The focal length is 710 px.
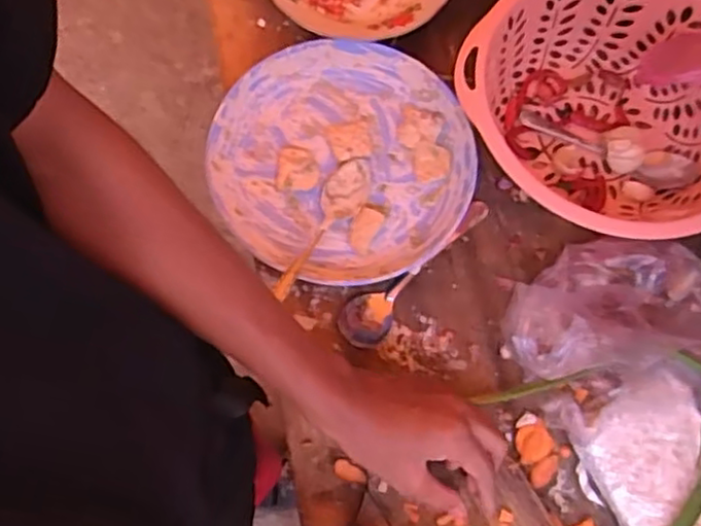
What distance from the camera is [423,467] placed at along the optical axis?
0.482 metres

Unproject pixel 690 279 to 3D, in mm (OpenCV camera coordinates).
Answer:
(278, 13, 583)

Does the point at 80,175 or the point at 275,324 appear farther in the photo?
the point at 275,324

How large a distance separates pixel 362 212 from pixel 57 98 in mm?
313

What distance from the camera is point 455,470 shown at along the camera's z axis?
535mm

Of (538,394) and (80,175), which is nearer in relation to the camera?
(80,175)

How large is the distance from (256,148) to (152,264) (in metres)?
0.260

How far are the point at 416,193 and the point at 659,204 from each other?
0.207 m

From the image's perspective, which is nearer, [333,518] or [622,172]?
[333,518]

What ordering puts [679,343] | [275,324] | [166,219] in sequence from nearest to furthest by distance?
1. [166,219]
2. [275,324]
3. [679,343]

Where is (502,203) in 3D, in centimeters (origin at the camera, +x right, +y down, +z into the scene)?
(13.4, -5.3, 62.2)

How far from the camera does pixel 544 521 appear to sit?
53.4cm

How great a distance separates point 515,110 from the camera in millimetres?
637

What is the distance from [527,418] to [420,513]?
112 millimetres

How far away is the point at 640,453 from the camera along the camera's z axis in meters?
0.530

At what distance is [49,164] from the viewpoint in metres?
0.334

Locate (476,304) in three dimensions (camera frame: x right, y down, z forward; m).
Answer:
(0.105, 0.034, 0.593)

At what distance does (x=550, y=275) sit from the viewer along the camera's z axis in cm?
57.1

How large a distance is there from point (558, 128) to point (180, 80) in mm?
1137

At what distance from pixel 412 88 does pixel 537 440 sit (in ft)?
1.043

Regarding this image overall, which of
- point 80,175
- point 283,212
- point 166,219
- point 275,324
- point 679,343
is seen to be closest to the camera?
point 80,175

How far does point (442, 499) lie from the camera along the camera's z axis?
492 mm

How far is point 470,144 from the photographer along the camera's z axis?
0.610 m
